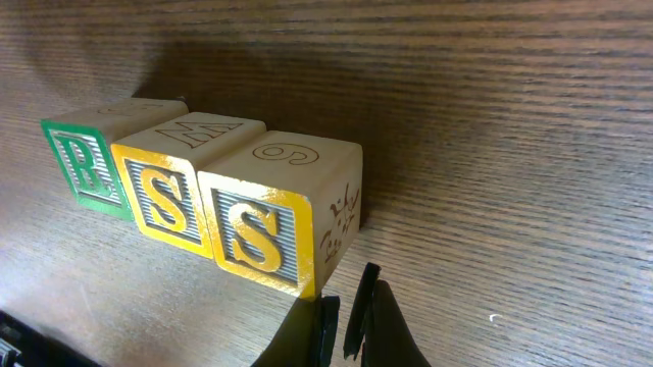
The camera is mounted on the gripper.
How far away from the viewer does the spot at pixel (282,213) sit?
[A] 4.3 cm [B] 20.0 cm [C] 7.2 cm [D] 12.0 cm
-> C
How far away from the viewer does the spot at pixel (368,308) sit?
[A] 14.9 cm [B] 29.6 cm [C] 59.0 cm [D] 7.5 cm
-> D
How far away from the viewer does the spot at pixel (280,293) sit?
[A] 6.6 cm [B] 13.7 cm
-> B
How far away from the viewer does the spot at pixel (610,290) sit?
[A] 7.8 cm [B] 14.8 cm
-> A
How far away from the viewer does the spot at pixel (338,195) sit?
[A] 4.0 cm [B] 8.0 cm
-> B
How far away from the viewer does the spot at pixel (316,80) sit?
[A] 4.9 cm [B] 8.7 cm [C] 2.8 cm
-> B
